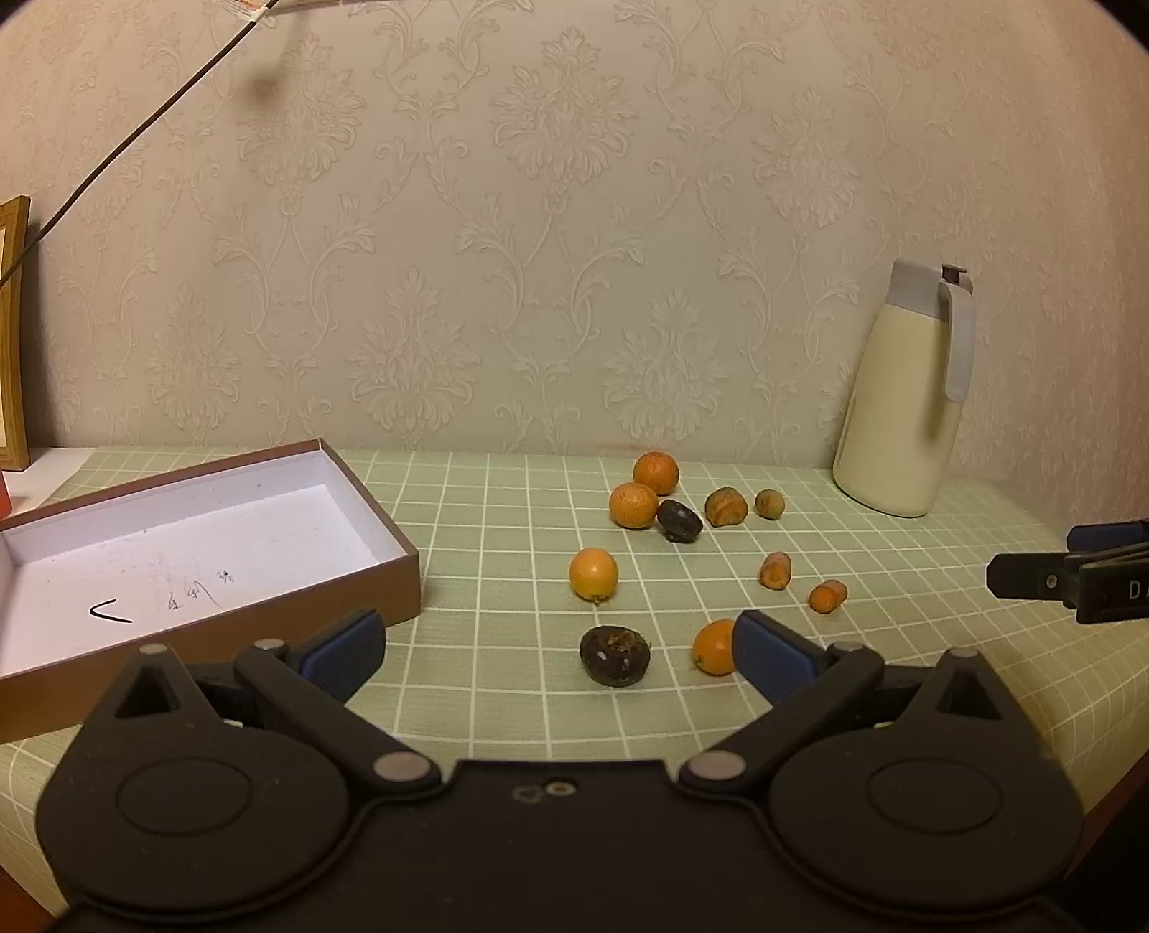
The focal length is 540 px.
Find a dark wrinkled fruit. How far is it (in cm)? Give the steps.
Position in the image: (616, 656)
Edge pixels: (580, 655), (650, 655)
Size in pixels = 650 - 580 = 70 px
Actual size ~ 3.8 cm
Distance from the camera = focal length * actual size / size in pixels = 540 * 3.8 / 70 = 29.3 cm
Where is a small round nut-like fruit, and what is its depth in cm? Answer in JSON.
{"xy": [727, 507], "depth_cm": 44.4}
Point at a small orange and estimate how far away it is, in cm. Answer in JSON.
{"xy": [712, 652], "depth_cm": 28.6}
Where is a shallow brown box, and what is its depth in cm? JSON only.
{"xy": [221, 555], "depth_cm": 33.9}
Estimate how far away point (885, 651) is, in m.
0.313
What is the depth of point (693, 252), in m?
0.501
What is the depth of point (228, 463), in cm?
38.9
